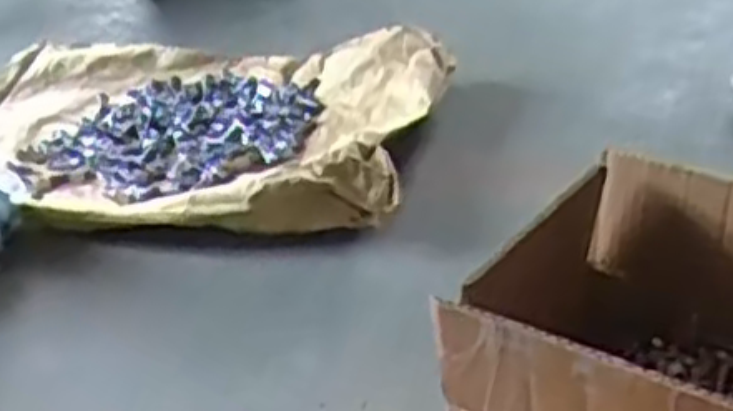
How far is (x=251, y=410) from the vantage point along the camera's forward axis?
0.994 m

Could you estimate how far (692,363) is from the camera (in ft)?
2.812

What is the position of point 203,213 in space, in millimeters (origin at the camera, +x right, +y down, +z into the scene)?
(-193, 10, 1250)

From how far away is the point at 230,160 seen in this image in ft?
4.524

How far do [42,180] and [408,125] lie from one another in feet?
1.627

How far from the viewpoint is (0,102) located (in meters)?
1.619

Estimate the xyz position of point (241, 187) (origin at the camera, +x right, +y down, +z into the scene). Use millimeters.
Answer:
(-146, -21, 1235)

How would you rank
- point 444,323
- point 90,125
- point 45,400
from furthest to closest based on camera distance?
point 90,125 → point 45,400 → point 444,323

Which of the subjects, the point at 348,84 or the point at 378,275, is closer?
the point at 378,275

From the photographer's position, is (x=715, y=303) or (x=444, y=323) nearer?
(x=444, y=323)

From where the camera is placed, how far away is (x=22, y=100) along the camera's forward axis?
1.599 meters

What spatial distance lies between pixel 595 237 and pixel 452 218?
14.78 inches

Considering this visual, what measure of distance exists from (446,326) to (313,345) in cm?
45.3

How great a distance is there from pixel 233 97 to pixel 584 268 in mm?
755

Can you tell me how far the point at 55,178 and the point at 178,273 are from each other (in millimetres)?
284

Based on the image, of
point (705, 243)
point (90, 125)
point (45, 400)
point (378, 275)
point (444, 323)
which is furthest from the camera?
point (90, 125)

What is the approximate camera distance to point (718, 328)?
34.56 inches

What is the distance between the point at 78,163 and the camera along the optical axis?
1437 millimetres

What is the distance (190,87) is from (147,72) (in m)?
0.131

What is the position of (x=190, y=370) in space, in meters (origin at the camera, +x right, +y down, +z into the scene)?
(-0.173, 0.162, 1.038)

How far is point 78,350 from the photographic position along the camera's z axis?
3.531 ft

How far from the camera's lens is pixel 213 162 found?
137.6cm
